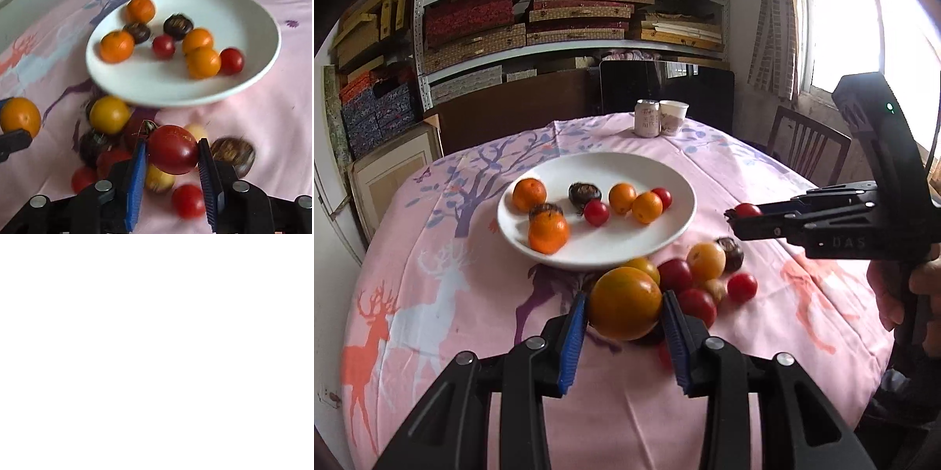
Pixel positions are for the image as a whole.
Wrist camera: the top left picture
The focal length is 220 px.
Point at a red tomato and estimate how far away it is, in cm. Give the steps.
Location: (173, 149)
Endpoints: (147, 150), (198, 150)
Apparent span = 198 - 147 = 51 px
Physical span ~ 2.7 cm
Depth = focal length * physical span / apparent span = 220 * 2.7 / 51 = 11.6 cm
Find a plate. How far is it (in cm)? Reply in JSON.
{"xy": [264, 60], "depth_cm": 22.7}
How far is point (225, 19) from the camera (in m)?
0.320
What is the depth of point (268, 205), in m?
0.065
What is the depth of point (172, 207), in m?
0.166
